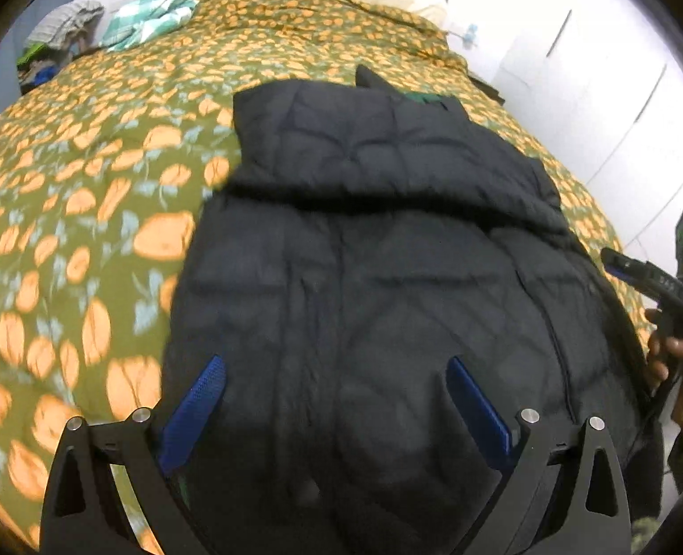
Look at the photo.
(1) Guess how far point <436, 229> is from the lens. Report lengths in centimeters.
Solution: 20.3 cm
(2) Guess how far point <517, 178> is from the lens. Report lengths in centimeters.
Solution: 25.5 cm
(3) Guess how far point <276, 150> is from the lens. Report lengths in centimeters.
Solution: 19.0 cm
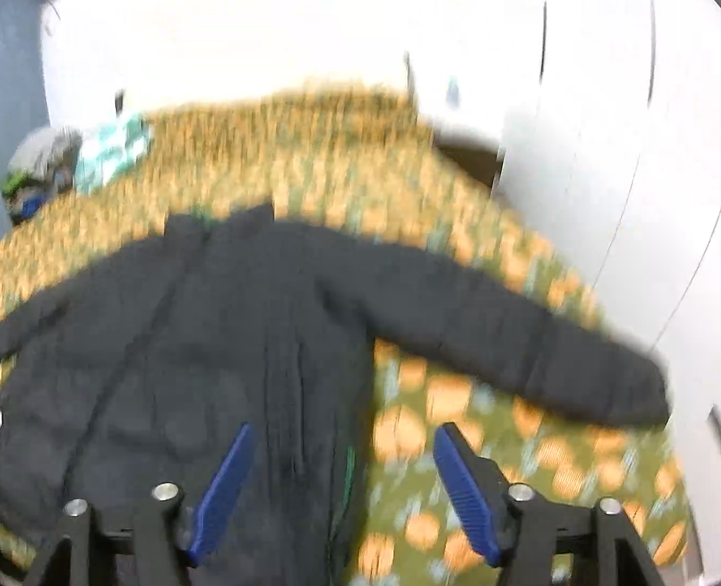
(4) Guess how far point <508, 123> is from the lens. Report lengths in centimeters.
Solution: 175.0 cm
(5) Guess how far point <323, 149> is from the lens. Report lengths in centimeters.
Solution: 118.5 cm
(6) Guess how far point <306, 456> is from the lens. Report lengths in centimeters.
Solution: 22.4 cm
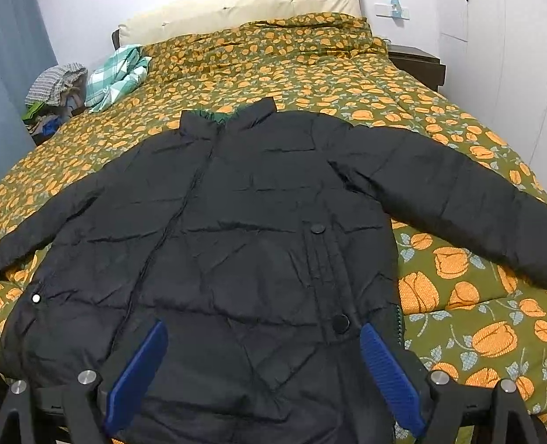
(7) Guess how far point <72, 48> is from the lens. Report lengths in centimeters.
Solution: 153.1 cm
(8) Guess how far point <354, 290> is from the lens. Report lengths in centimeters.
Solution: 21.8 cm
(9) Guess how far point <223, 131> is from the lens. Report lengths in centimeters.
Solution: 52.7 cm
